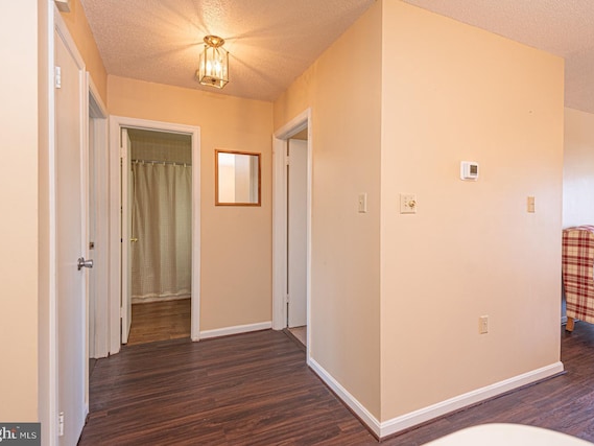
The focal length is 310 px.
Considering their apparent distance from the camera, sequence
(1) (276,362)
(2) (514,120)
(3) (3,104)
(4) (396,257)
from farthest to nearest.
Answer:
(1) (276,362), (2) (514,120), (4) (396,257), (3) (3,104)

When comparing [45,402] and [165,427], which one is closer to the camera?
[45,402]

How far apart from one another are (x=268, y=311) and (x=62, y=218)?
225 cm

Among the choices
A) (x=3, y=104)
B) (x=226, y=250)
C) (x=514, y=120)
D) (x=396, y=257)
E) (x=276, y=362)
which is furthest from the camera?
(x=226, y=250)

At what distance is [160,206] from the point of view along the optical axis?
4370mm

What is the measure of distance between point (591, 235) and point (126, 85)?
4387 mm

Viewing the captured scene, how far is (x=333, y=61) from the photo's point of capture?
2.13m

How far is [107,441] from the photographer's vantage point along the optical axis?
1.67 m

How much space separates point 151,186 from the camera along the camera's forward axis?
4318 mm

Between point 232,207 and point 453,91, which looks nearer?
point 453,91

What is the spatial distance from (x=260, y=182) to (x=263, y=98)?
843 millimetres

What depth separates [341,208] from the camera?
206 centimetres

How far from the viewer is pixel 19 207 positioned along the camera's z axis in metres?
1.11

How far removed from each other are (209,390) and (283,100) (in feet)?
8.24

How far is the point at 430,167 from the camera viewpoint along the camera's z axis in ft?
5.96

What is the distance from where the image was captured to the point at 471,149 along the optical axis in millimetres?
1950

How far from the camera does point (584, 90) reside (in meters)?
2.94

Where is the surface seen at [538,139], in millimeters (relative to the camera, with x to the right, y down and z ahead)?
(1752, -606, 2220)

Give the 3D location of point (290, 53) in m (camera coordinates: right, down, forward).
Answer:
(-0.04, -1.24, 2.27)

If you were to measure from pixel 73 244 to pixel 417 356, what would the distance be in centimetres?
197

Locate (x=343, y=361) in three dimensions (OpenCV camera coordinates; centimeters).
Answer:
(31, 91, 204)

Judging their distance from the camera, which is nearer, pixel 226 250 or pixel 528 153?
pixel 528 153

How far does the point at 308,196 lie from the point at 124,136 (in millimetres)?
1749
